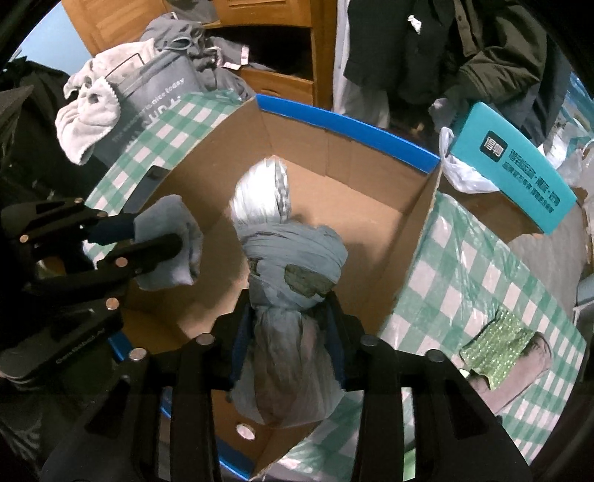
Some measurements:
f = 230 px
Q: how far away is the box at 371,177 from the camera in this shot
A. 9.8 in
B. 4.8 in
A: A
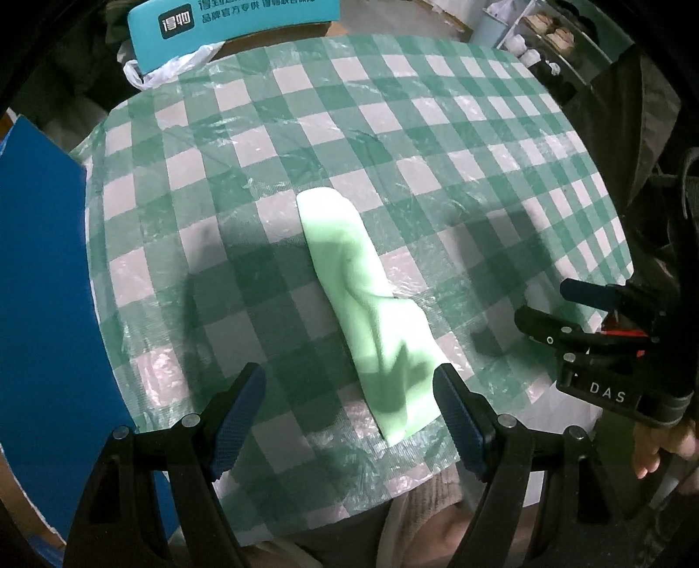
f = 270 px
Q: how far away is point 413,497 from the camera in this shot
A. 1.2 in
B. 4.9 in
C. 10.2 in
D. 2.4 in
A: C
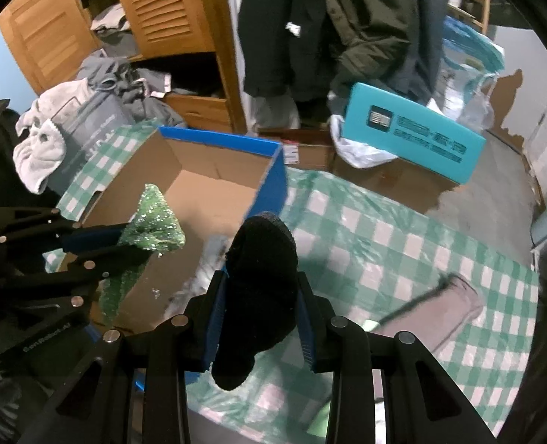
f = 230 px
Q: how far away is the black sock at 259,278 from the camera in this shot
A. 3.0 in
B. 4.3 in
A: B
